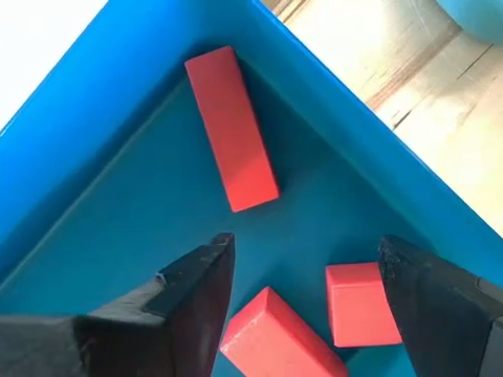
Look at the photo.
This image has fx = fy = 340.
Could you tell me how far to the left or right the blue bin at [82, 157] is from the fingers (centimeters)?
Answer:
Approximately 10.6 centimeters to the left.
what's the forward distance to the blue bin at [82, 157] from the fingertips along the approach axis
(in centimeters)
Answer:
Something like 6.1 centimeters.
